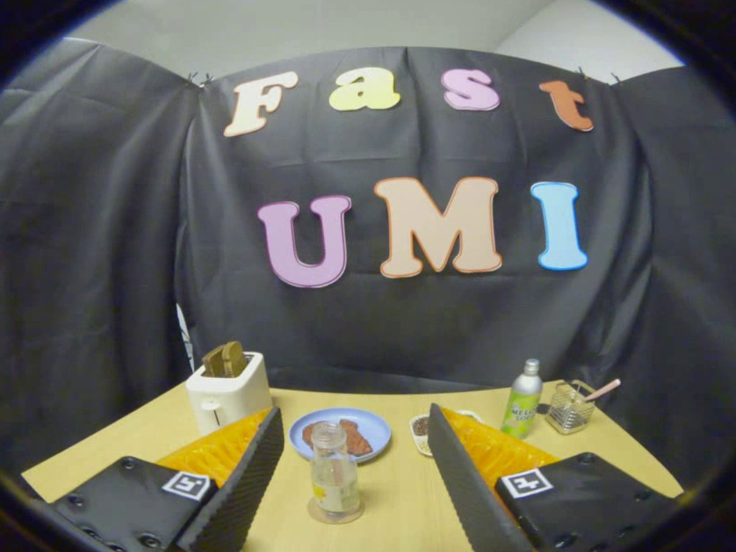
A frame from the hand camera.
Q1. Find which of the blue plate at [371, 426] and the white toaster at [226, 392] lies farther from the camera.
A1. The blue plate.

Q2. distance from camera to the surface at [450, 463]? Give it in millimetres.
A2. Approx. 93 mm.

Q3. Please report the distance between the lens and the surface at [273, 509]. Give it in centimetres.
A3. Approx. 28.9 cm.

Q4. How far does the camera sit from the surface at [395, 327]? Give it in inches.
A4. Approx. 33.6 in.

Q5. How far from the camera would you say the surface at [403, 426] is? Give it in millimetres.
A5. Approx. 556 mm.

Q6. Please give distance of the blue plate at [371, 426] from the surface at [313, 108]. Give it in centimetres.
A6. Approx. 106.7 cm.

